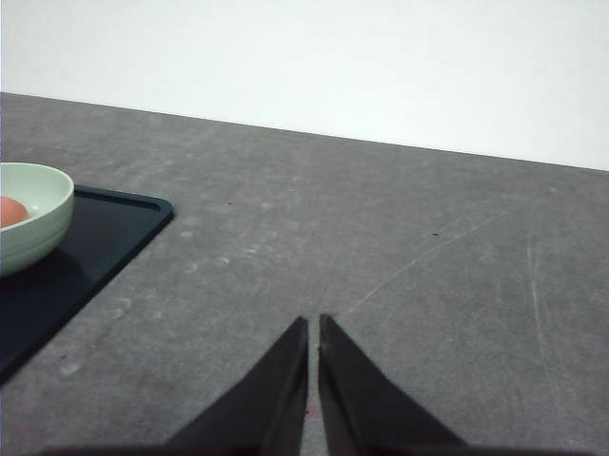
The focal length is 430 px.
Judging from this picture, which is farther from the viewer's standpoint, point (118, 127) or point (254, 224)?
point (118, 127)

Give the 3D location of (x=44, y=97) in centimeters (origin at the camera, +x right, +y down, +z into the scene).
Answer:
(-47.5, -23.0, 76.4)

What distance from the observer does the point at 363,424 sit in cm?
7.2

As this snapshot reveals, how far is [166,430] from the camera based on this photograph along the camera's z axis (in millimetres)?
238

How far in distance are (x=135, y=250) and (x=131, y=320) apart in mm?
87

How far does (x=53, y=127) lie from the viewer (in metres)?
0.64

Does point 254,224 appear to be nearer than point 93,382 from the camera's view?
No

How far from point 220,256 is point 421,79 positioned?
1.458ft

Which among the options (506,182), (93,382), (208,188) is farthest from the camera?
(506,182)

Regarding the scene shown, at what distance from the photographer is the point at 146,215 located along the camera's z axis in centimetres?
43.3

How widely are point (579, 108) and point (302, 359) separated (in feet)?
2.33

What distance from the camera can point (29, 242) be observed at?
30.4cm

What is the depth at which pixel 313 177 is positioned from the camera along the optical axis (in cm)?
56.3

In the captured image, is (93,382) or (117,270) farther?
(117,270)

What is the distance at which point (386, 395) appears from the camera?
8.1 centimetres

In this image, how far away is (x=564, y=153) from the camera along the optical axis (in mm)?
681

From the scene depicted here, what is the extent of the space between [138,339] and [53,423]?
7.0 cm

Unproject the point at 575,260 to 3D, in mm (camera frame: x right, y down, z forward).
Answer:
(263, 34, 434)

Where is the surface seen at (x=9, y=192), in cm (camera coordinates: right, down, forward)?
(-26.1, -3.0, 37.2)

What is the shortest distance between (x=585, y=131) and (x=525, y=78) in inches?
5.08

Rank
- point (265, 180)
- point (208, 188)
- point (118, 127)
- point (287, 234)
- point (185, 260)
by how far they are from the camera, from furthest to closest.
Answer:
point (118, 127) > point (265, 180) > point (208, 188) > point (287, 234) > point (185, 260)

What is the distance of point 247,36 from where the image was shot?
26.13 inches

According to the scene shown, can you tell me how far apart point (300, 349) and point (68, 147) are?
23.11 inches
